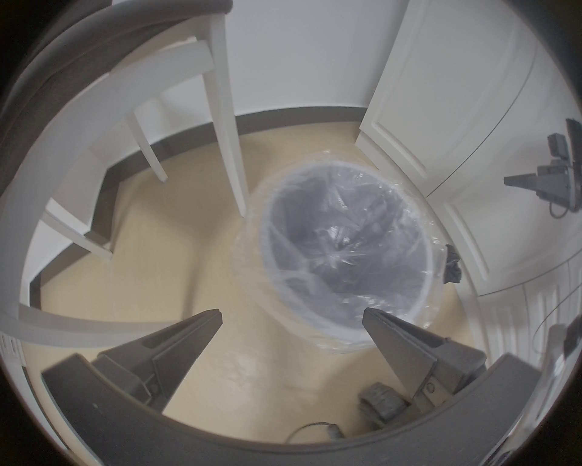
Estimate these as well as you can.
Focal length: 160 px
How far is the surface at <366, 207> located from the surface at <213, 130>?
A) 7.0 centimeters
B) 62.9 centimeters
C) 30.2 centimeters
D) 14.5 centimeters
B) 62.9 centimeters
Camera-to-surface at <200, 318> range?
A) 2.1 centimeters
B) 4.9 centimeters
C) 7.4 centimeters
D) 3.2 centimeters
C) 7.4 centimeters
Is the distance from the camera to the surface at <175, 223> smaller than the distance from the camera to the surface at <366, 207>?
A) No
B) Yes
A) No
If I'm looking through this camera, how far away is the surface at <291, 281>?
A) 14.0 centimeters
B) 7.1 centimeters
A) 14.0 centimeters
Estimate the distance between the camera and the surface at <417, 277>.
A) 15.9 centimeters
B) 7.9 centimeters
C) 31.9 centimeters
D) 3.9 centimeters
A) 15.9 centimeters
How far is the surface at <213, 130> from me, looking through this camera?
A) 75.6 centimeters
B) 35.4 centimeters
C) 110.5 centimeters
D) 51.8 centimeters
D) 51.8 centimeters
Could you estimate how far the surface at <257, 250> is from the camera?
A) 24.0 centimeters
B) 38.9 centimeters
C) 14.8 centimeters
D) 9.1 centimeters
C) 14.8 centimeters
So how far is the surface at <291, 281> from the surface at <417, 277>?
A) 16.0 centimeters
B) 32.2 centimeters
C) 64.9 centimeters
A) 16.0 centimeters
